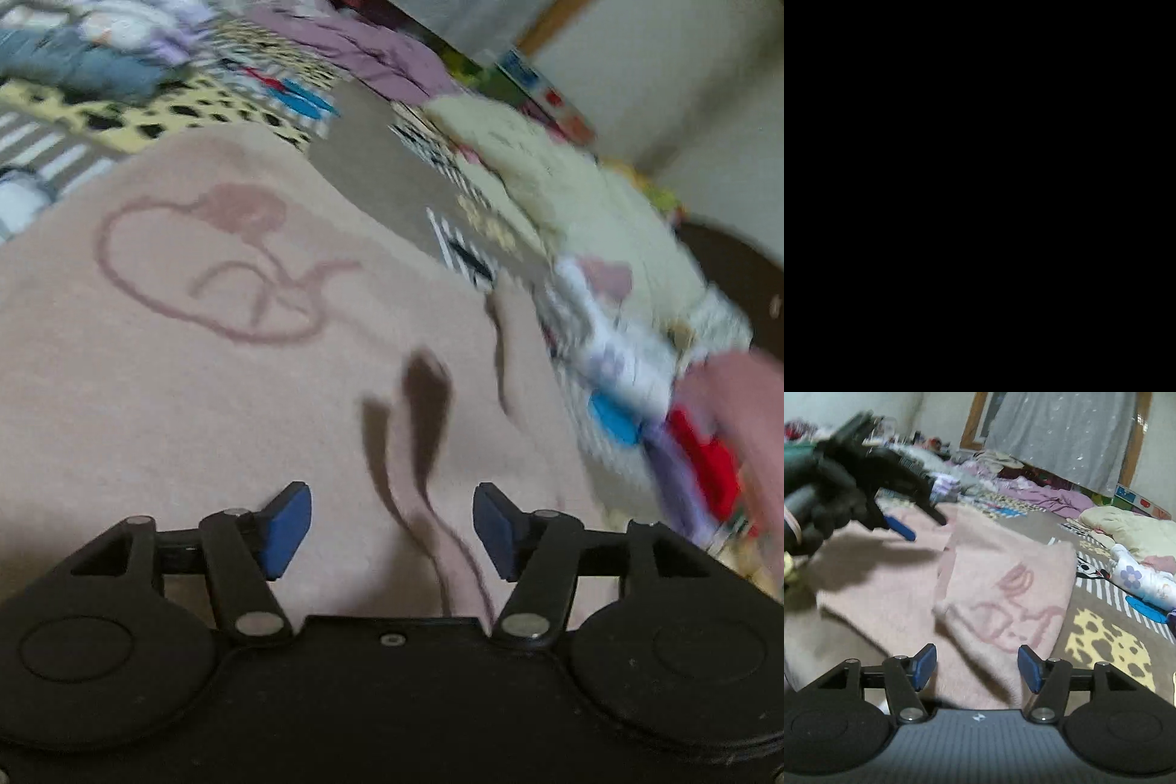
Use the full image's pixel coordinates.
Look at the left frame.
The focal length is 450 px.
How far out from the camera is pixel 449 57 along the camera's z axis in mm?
1271

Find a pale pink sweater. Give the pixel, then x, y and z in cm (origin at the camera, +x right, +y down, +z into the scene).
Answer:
[162, 386], at (-9.0, -0.2, 16.0)

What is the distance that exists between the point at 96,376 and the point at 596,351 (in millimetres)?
493

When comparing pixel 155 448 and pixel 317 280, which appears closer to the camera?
pixel 155 448

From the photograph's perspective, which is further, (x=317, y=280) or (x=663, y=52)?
(x=663, y=52)

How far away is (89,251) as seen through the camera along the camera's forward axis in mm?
162

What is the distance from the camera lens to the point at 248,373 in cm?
19.3

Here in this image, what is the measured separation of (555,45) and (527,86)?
0.728 feet

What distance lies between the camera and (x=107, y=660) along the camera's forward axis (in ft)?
0.148

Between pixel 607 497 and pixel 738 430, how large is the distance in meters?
0.577

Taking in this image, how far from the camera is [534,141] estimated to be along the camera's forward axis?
2.936 feet

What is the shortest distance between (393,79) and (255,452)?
1207 millimetres

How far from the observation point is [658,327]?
902mm

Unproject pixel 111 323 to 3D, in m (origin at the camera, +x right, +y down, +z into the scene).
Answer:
(-0.115, -0.028, 0.157)

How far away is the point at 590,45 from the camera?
120.2 centimetres

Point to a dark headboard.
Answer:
(783,314)

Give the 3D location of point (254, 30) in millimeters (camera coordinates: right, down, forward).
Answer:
(-316, -822, 736)

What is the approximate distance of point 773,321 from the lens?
2.938 feet

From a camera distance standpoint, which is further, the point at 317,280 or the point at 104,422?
the point at 317,280
